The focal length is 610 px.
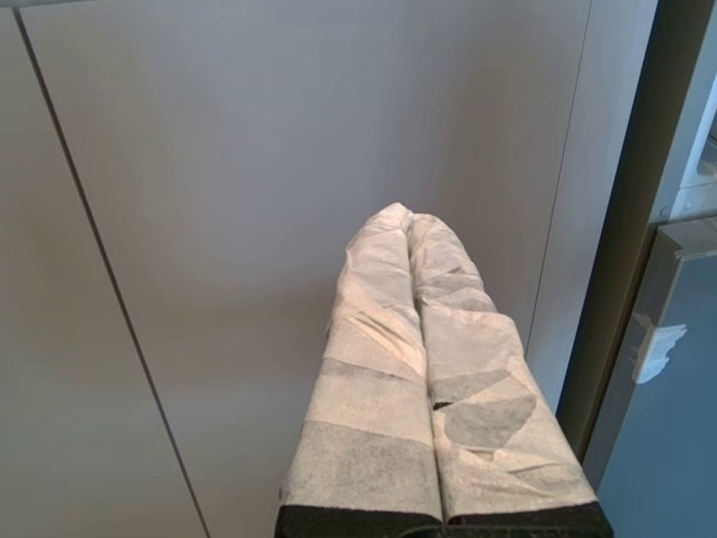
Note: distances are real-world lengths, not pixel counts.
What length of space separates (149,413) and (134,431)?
0.137 feet

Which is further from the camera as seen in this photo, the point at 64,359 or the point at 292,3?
the point at 64,359

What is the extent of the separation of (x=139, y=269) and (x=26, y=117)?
0.558 feet

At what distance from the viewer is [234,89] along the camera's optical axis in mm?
481

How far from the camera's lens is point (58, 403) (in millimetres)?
687

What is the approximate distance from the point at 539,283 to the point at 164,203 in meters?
0.400

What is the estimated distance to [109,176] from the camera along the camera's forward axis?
51.3 centimetres

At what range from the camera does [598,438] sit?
2.548ft

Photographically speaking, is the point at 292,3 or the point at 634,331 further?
the point at 634,331

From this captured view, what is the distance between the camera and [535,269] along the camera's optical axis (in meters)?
0.656

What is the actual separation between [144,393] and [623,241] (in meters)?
0.555

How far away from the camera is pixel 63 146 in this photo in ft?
1.609

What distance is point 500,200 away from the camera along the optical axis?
59.0 cm

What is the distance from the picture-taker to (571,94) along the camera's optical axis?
1.732 feet

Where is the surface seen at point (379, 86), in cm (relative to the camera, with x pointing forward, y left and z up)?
(49.8, -1.7, 14.9)

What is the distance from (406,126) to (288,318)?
0.246 metres

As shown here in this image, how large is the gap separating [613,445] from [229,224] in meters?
0.536

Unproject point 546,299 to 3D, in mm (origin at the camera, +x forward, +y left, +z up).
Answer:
(688, -212, -35)

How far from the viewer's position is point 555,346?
74.1cm

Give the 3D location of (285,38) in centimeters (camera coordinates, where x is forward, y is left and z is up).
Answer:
(46.0, 5.5, 17.4)

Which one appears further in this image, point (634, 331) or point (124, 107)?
point (634, 331)
